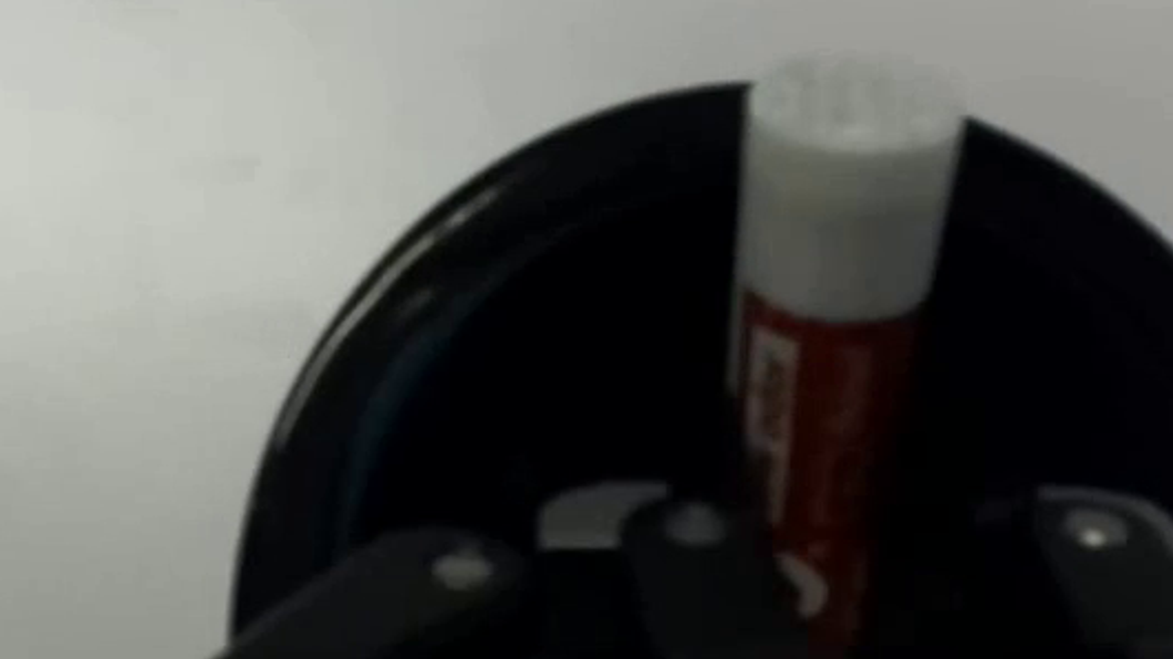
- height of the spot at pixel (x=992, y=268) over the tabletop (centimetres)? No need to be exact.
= 9
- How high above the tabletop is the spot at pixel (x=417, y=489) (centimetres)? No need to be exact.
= 8
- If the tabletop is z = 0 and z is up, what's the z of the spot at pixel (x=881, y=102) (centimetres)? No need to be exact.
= 11
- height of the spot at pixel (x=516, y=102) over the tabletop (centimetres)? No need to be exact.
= 0
